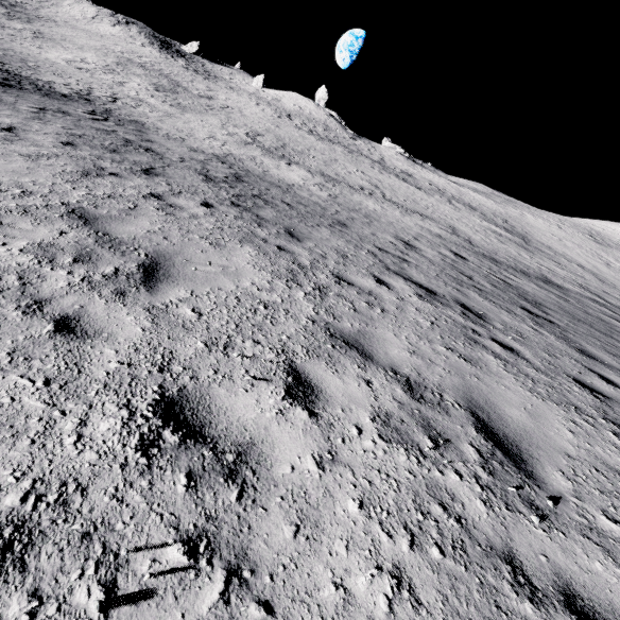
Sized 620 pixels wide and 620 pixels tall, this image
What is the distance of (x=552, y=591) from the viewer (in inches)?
79.1

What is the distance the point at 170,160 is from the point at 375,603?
474 inches

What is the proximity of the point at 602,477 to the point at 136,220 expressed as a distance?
6.60m

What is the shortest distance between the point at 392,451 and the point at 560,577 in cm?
123

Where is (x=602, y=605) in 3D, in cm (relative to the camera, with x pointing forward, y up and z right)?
(203, -181, 179)

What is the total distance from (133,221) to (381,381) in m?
4.43

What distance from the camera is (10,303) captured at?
113 inches

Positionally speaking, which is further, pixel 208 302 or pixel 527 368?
pixel 527 368

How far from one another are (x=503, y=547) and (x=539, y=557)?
10.2 inches

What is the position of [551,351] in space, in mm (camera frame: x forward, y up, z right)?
(6148, -762, 4384)

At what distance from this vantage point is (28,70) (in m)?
19.5

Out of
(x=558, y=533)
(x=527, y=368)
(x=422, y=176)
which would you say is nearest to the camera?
(x=558, y=533)

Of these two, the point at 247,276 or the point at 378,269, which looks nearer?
the point at 247,276

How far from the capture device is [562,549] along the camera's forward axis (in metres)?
2.30

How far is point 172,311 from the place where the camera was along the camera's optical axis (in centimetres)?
348

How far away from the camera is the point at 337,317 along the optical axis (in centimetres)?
445

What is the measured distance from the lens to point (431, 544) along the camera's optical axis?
6.72 feet

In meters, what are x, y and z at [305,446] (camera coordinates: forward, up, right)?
(2.44, -0.99, -0.04)

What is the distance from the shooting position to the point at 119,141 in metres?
10.8

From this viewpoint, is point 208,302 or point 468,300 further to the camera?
point 468,300

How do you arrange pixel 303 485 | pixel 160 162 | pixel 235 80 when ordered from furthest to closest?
pixel 235 80 > pixel 160 162 > pixel 303 485

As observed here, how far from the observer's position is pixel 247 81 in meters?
68.8

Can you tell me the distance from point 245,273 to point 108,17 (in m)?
80.1
